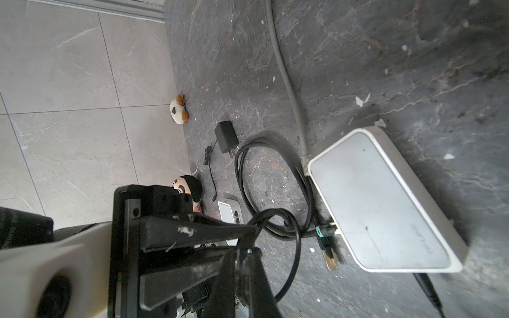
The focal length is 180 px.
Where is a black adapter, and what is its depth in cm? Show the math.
Location: (225, 133)
Opposite edges: (217, 142), (236, 135)
Apparent span = sqrt((236 - 217)**2 + (142 - 135)**2) = 20 px
Real span ~ 3.9 cm
Depth = focal length * real span / apparent span = 180 * 3.9 / 20 = 35.1 cm
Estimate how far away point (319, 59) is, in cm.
17.8
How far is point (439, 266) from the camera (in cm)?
11.5
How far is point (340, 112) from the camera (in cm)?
17.2
